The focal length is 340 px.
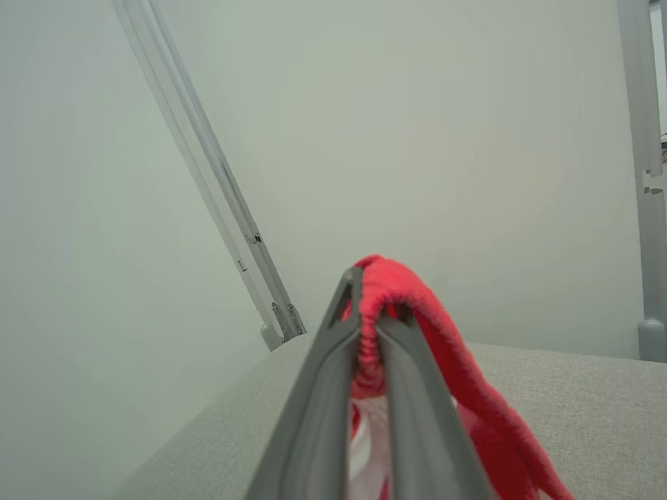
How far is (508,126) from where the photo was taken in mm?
550

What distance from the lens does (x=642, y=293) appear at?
52.3cm

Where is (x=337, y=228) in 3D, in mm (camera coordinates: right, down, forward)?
(11, -57, 894)

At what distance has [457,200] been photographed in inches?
26.00

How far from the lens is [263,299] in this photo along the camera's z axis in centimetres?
110.4

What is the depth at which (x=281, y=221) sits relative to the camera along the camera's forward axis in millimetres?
1019

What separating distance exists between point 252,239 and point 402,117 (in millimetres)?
628

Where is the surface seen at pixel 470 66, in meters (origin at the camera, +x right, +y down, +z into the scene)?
(0.228, -0.306, 0.549)

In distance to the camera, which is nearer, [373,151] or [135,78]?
[373,151]

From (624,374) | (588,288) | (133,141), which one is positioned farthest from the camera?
(133,141)

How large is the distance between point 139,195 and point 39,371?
415mm

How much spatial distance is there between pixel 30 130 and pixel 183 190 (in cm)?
32.3

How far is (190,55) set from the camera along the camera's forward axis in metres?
0.953

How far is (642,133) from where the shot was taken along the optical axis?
0.446 m

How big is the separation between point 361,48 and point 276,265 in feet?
2.259

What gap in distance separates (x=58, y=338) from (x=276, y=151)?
62.7cm

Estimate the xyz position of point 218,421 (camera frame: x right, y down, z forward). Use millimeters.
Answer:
(-167, 251, 510)

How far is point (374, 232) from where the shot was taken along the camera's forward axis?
0.825 m

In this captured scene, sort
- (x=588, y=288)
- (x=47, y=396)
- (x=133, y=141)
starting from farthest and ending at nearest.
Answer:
(x=133, y=141)
(x=47, y=396)
(x=588, y=288)

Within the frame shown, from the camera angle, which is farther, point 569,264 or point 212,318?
point 212,318

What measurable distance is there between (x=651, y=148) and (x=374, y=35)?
0.488m

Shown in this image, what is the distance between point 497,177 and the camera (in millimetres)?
595

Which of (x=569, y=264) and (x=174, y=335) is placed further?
(x=174, y=335)
